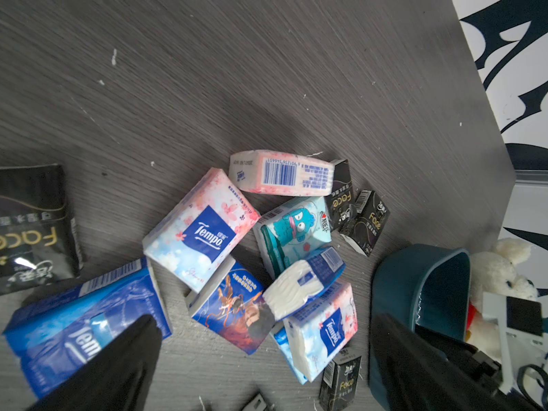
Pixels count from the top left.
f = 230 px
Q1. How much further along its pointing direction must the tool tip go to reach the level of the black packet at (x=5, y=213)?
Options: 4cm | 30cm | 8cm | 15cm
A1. 4cm

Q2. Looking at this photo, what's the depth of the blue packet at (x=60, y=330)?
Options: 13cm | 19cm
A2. 13cm

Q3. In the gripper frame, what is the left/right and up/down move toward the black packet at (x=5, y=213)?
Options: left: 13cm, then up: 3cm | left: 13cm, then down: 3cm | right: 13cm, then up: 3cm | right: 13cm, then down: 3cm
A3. left: 13cm, then up: 3cm

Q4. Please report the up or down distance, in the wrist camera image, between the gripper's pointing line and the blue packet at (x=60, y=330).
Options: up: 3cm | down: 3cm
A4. down: 3cm

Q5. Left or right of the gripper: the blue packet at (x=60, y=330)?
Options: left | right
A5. left

